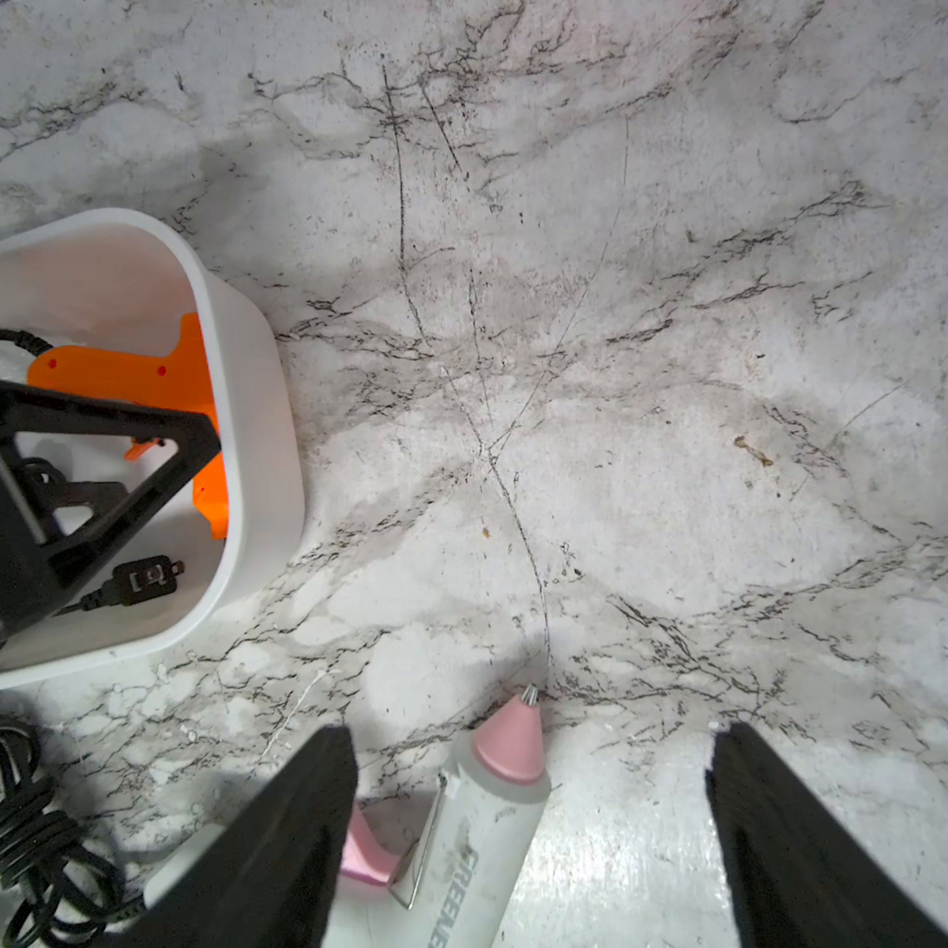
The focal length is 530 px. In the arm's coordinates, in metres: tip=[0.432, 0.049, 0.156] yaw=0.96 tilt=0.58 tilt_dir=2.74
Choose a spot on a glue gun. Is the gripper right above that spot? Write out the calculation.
Glue gun: pixel (428, 897)
Where the gripper would land: (577, 617)
Offset right in the picture ≈ -0.054 m
Offset up in the picture ≈ -0.093 m
Picture right, in the arm's axes = (cos(yaw), sin(yaw)) = (cos(0.96), sin(0.96)) = (0.574, 0.819)
Picture up, in the arm's axes = (-sin(yaw), cos(yaw)) = (-0.819, 0.574)
Move = offset right * picture right + offset up * picture up = -0.054 * (0.574, 0.819) + (-0.093) * (-0.819, 0.574) = (0.045, -0.098) m
New position = tip + move = (0.432, 0.049) + (0.045, -0.098) = (0.477, -0.049) m
Length of the move = sqrt(0.045^2 + (-0.098)^2) = 0.108 m
Lined up (within 0.02 m)? 0.108 >= 0.02, so no
